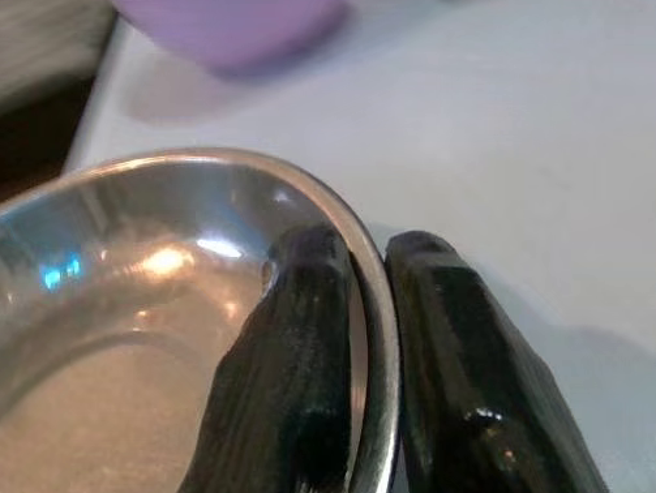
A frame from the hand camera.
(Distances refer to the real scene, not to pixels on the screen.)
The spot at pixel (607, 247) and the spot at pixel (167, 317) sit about 12.5 centimetres from each other.
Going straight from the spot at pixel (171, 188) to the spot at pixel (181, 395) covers 6.1 centimetres.
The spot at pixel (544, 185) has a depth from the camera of 16.1 centimetres.
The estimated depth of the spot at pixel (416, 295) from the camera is 7.4 centimetres.
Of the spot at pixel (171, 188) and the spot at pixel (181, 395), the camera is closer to the spot at pixel (181, 395).
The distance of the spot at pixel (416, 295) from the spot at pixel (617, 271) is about 8.5 centimetres.
